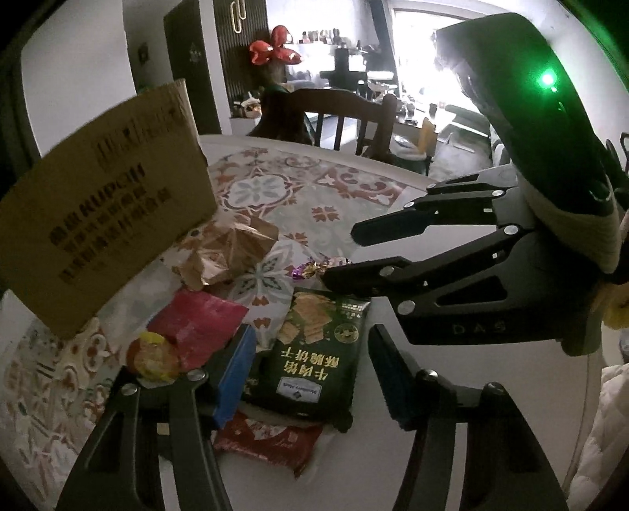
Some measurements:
Can you measure the spot at pixel (128, 246) to the spot at pixel (406, 410)?
A) 2.4 in
B) 3.8 in
C) 5.9 in
D) 9.3 in
D
The spot at pixel (128, 246) vs the spot at pixel (376, 263): is the first one farther from the camera?
A) No
B) Yes
B
Could you estimate how far the spot at pixel (406, 410) is from the camera?
A) 1.7 in
B) 2.5 in
B
Camera distance of the spot at pixel (467, 132)?
A) 206.1 in
B) 105.5 in
B
